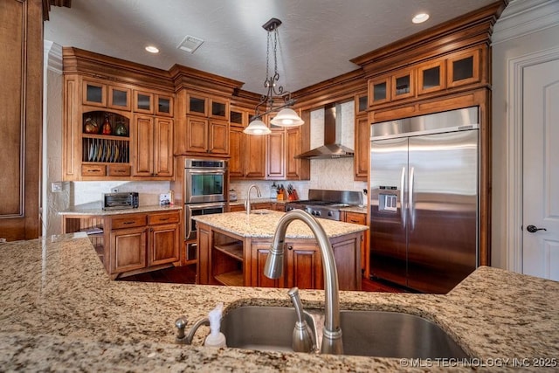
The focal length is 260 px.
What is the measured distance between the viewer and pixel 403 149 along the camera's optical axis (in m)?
2.91

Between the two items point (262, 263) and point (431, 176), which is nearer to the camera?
point (262, 263)

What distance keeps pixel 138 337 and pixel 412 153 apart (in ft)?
9.55

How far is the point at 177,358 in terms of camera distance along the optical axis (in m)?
0.45

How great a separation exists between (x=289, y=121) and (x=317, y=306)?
1817 mm

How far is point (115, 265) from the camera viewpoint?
326 centimetres

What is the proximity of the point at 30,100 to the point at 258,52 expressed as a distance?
2.23m

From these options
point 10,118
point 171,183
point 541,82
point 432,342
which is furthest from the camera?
point 171,183

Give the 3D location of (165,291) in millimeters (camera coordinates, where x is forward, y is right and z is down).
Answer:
(874, -376, 346)

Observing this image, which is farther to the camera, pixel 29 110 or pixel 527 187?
pixel 527 187

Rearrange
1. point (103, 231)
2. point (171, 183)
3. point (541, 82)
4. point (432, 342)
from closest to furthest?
1. point (432, 342)
2. point (541, 82)
3. point (103, 231)
4. point (171, 183)

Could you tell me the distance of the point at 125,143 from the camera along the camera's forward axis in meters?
3.63

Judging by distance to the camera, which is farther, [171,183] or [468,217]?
[171,183]

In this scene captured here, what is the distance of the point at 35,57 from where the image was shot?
157 cm

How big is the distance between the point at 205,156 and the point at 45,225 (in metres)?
2.05

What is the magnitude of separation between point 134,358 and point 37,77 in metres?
1.91

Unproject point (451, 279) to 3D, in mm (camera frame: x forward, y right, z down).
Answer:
(2588, 1677, 913)

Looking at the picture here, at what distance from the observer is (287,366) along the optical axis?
1.47 ft

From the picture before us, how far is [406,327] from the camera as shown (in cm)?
80

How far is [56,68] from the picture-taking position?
313cm

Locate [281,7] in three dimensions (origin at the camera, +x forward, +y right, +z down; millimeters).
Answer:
(2246, 19, -1519)

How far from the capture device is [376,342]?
84 centimetres

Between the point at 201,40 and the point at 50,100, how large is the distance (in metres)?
1.97
